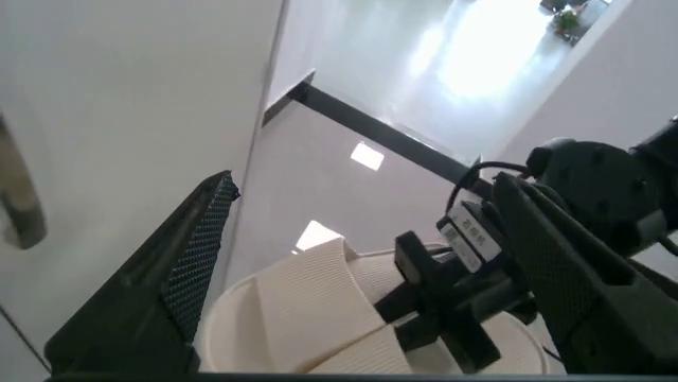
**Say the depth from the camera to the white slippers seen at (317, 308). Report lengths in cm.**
26.2

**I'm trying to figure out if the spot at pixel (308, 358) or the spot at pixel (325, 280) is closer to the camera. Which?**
spot at pixel (308, 358)

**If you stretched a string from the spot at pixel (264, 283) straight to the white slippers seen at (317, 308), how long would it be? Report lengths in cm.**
4.9

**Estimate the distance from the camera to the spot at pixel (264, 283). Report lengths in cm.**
28.0

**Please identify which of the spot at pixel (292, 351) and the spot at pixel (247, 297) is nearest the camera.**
spot at pixel (292, 351)

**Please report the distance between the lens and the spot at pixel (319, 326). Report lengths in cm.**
25.2

